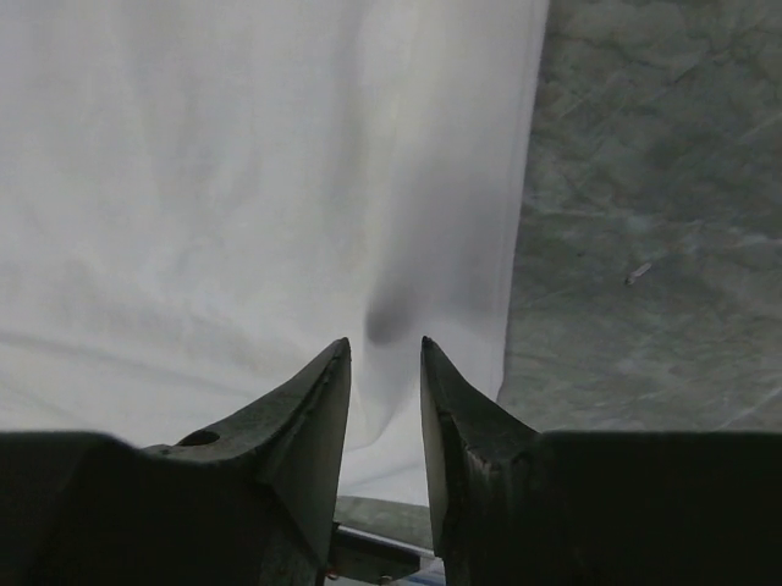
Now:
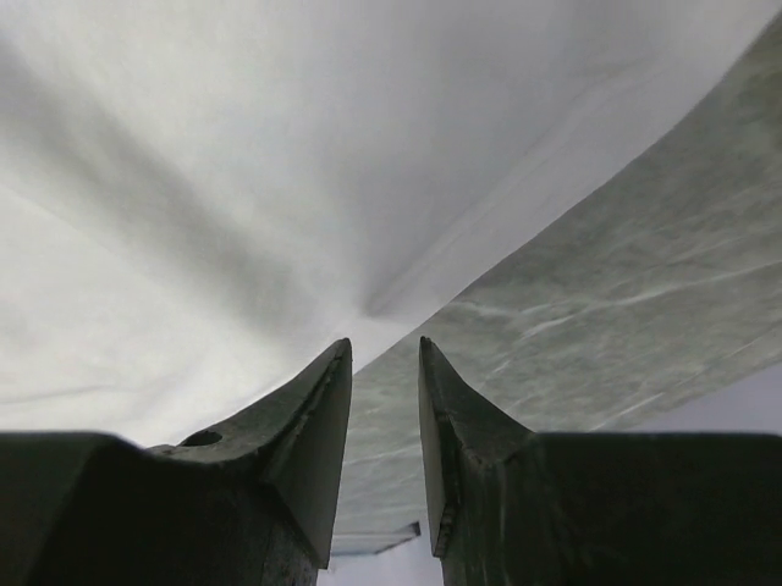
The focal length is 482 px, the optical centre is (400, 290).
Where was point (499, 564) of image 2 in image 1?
on the gripper
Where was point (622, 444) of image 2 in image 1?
on the gripper
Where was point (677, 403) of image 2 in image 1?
out of view
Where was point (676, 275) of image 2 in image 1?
out of view
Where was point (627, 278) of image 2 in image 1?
out of view
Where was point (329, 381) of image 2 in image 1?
on the gripper
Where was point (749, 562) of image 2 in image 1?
on the gripper
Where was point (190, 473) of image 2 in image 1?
on the gripper
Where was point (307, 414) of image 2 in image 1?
on the gripper
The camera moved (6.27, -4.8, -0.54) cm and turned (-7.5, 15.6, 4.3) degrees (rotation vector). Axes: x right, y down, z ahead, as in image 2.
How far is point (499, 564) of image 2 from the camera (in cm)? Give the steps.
Same point in image 1: it moves with the camera, so can't triangulate
Depth by eye ≈ 4.5 cm
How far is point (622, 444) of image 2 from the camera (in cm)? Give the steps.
Same point in image 1: it moves with the camera, so can't triangulate
Depth by eye ≈ 3.3 cm
